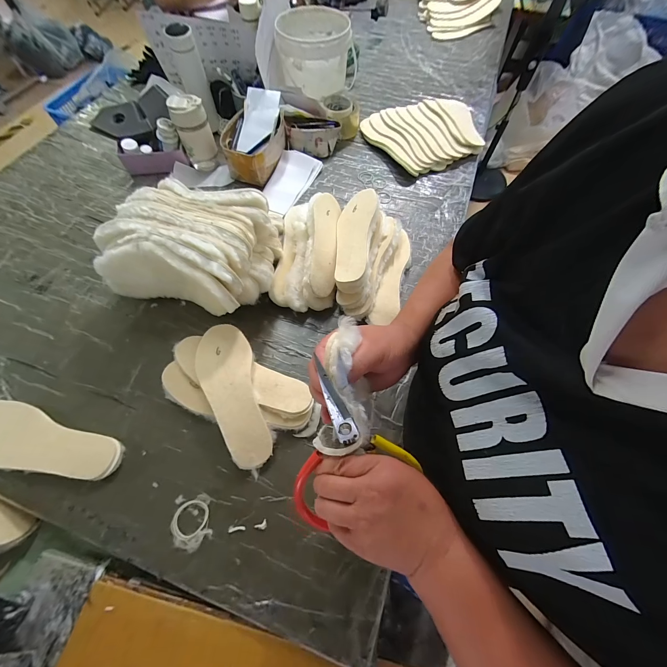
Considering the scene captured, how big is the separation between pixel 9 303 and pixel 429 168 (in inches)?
41.25

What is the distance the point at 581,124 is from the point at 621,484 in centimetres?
23.6

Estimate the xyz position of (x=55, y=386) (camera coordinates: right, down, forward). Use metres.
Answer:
(-0.510, 0.097, 0.529)

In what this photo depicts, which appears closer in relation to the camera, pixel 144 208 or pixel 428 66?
pixel 144 208

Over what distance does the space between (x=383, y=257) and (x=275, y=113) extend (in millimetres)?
523

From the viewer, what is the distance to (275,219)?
0.61 meters

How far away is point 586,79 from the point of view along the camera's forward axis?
5.702 feet

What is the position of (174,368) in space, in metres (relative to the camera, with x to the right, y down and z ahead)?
(-0.295, 0.066, 0.535)

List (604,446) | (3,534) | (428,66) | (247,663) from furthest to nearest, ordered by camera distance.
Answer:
(428,66) → (3,534) → (247,663) → (604,446)

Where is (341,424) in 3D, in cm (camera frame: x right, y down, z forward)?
(0.7, 8.1, 25.6)

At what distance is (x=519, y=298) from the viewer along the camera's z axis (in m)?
0.22

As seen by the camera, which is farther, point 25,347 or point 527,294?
point 25,347

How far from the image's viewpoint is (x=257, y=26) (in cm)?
76.0

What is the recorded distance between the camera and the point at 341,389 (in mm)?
248

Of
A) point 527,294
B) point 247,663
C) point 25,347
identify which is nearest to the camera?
point 527,294

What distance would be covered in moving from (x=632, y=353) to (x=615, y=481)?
0.07m

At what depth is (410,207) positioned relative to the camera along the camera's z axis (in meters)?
0.76

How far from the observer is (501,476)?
213 mm

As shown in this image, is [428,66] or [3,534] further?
[428,66]

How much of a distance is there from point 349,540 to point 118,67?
6.285 feet

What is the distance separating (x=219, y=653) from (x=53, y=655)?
21.8 cm

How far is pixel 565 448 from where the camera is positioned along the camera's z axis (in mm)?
189

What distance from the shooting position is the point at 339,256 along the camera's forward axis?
0.60m
